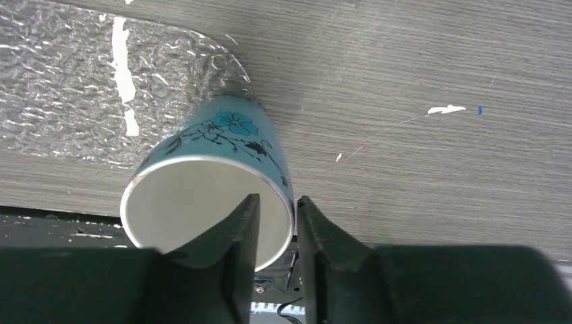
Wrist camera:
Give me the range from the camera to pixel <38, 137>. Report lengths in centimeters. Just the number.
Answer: 23.0
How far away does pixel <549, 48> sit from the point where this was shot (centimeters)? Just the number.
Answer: 20.3
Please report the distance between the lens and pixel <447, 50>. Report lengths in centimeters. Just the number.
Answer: 20.2
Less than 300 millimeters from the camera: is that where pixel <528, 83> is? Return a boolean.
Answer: True
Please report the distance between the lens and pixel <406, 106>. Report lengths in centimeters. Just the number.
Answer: 22.4
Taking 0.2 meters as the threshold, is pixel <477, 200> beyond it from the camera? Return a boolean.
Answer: True
